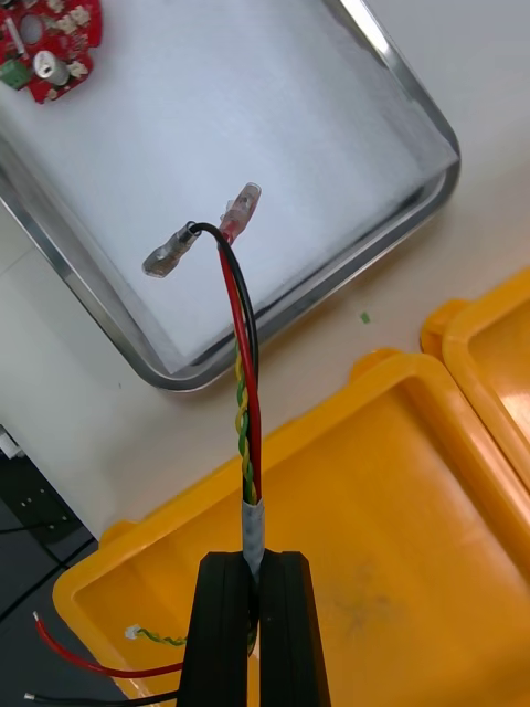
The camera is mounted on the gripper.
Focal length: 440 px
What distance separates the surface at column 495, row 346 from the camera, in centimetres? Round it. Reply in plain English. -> The surface at column 495, row 346 appears at a camera distance of 31 centimetres.
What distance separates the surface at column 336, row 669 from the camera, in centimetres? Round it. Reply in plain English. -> The surface at column 336, row 669 appears at a camera distance of 36 centimetres.
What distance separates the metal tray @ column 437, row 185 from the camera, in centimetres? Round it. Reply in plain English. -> The metal tray @ column 437, row 185 appears at a camera distance of 27 centimetres.
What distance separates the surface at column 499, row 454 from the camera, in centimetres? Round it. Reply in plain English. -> The surface at column 499, row 454 appears at a camera distance of 26 centimetres.
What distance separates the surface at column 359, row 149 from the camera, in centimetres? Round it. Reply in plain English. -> The surface at column 359, row 149 appears at a camera distance of 30 centimetres.
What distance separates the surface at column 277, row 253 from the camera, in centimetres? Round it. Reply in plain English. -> The surface at column 277, row 253 appears at a camera distance of 31 centimetres.
